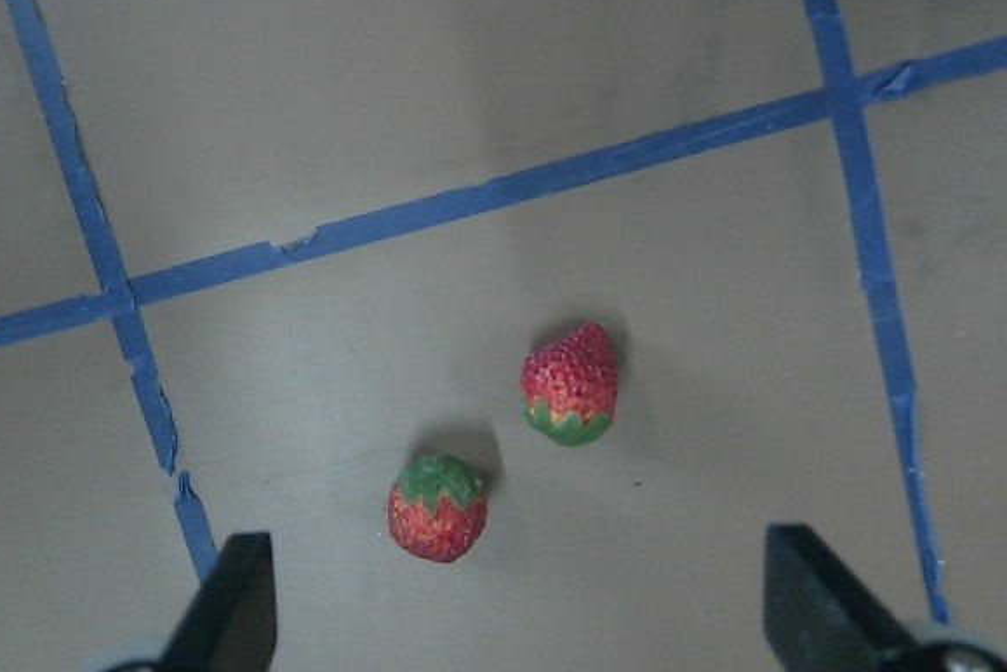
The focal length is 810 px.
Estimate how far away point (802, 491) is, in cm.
27.2
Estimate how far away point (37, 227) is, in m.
0.267
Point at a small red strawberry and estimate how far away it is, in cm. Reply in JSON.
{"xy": [567, 380], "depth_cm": 24.2}
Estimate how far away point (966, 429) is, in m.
0.268
